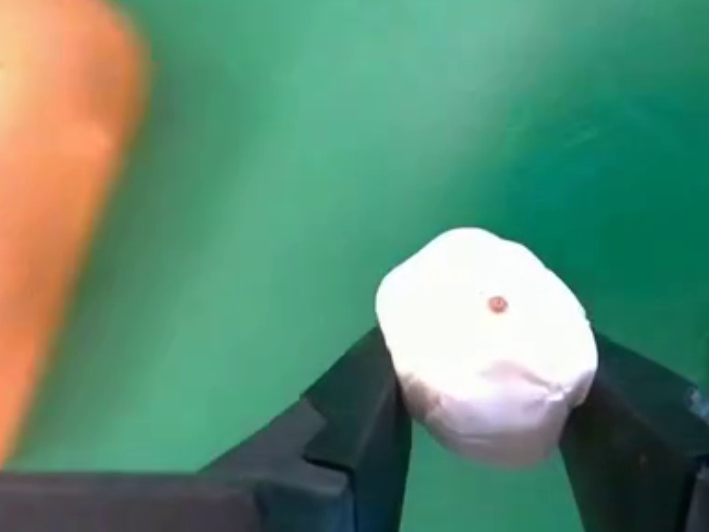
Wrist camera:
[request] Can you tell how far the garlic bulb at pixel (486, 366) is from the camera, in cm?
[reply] I'd say 8.3 centimetres.
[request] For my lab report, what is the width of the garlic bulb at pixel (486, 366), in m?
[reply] Looks like 0.034 metres.
